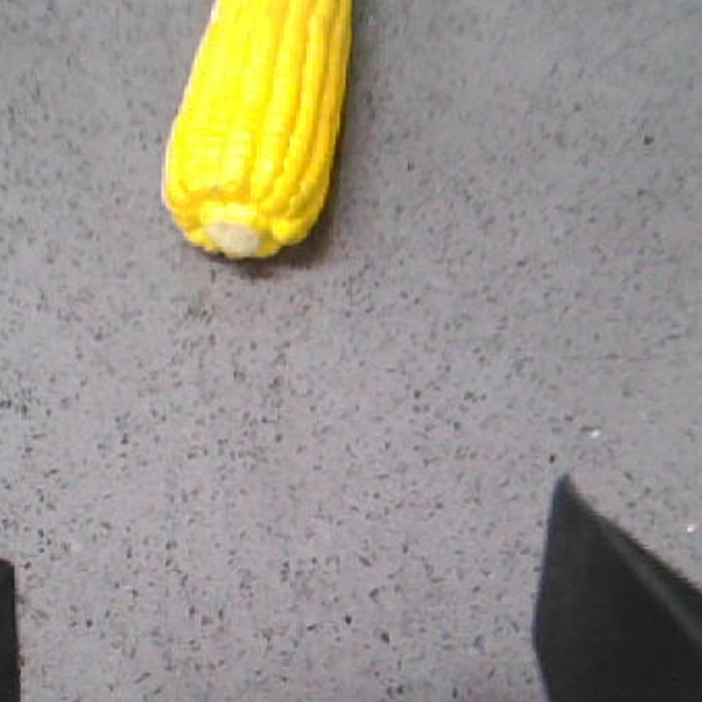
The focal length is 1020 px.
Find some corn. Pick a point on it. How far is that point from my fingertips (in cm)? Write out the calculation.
Where the fingertips would meet: pixel (276, 595), depth ≈ 11.7 cm
Corn: pixel (249, 152), depth ≈ 29.7 cm
Ahead = object depth − fingertip depth = 29.7 − 11.7 = 18.0 cm
Right of the fingertips ≈ -0.3 cm
Down from the fingertips ≈ -8.0 cm
Distance = √(ahead² + right² + down²) = √(18.0² + (-0.3)² + (-8.0)²) = 19.7 cm
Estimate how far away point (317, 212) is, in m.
0.31
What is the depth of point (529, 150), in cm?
35.3
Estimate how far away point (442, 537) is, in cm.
27.6
